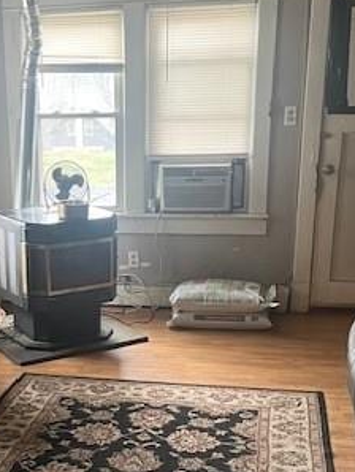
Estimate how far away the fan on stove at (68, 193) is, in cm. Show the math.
Edges: (67, 162), (67, 218)
Actual size ≈ 31.9 cm
Size in pixels = 218 − 162 = 56 px
Focal length ≈ 770 px
Depth = focal length × actual size / size in pixels = 770 × 31.9 / 56 = 438.6 cm
